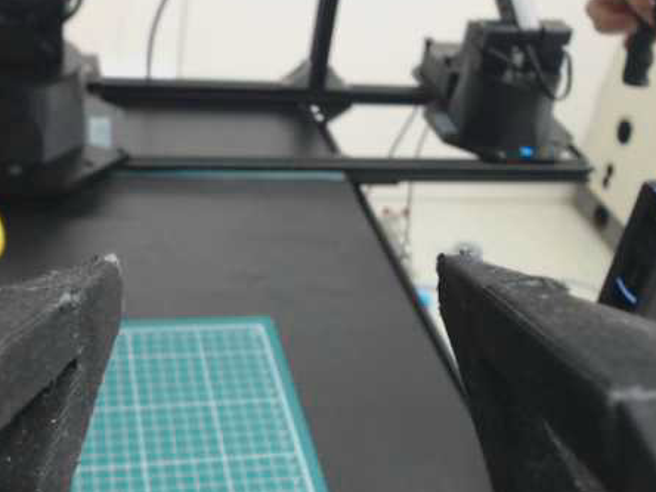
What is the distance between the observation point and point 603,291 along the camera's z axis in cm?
50.3

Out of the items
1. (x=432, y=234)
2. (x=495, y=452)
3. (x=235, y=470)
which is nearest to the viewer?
(x=495, y=452)

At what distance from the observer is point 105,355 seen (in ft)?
0.505

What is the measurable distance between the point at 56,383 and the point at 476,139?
88.2 centimetres

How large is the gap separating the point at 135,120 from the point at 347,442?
46.3 centimetres

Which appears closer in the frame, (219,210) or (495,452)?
(495,452)

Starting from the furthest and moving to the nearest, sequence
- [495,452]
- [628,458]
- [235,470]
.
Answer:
[235,470]
[495,452]
[628,458]

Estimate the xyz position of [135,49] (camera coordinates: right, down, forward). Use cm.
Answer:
(-43.1, -44.0, 208.7)

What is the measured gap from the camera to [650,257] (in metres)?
0.465

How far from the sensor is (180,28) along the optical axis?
6.859 ft

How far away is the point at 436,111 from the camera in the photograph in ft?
3.397

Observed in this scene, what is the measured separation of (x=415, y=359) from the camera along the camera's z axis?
697 millimetres

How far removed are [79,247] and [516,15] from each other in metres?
0.523

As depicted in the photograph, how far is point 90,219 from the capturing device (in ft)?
2.552

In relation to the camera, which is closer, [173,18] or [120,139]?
[120,139]

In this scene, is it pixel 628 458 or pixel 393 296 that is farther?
pixel 393 296

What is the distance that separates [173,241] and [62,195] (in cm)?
10.8

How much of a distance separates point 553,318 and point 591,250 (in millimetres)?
2460

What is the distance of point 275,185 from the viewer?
87.6cm

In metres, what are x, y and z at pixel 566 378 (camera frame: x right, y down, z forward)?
(0.028, 0.016, 0.113)

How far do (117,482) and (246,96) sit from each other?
548 millimetres

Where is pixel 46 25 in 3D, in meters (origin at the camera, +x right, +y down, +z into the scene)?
(-0.239, -0.187, 0.788)

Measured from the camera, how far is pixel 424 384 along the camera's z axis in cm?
67.5
